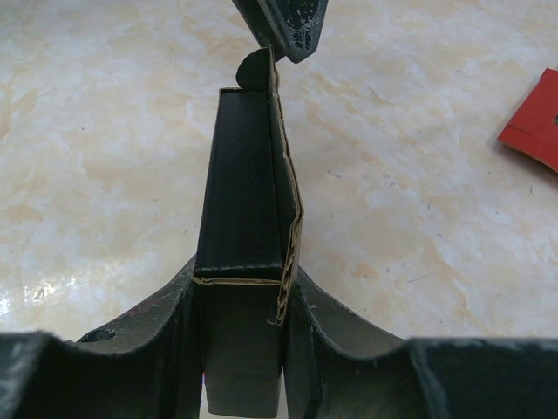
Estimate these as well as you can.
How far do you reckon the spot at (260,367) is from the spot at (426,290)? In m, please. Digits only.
0.150
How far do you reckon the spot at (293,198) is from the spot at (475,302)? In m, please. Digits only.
0.172
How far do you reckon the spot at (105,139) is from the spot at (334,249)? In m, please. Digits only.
0.175
